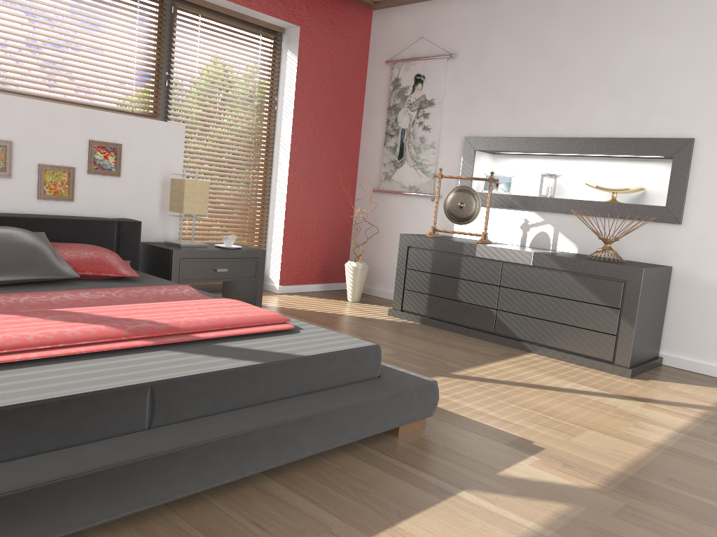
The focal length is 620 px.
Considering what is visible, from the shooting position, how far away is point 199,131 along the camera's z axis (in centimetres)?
452

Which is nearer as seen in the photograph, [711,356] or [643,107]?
[711,356]

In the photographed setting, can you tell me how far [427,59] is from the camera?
4.94m

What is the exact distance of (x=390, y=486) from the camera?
184 centimetres

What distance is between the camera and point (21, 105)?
11.1ft

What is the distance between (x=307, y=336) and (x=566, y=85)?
2891mm

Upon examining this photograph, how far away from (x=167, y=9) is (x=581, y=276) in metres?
3.22

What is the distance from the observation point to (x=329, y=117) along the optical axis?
517cm

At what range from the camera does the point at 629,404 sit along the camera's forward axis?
9.52 feet

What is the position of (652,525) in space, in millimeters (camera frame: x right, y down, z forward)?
(829, 726, 1752)

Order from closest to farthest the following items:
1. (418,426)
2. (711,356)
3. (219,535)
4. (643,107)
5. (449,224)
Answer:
(219,535) → (418,426) → (711,356) → (643,107) → (449,224)

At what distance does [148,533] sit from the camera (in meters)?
1.47

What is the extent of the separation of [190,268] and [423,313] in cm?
161

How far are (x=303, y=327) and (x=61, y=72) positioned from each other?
2559 mm

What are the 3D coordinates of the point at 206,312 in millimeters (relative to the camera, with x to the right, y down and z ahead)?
(-561, 165, 2298)

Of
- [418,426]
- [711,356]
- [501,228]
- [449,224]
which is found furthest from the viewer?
[449,224]

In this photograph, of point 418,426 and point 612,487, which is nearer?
point 612,487

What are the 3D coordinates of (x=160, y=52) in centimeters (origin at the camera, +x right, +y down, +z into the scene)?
(-134, -146, 419)

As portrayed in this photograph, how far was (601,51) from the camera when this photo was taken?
13.2 ft

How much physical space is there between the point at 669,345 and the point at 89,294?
3.26 m

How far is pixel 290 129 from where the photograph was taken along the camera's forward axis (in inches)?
193

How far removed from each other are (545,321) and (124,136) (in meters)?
2.80

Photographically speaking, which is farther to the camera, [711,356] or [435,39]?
[435,39]
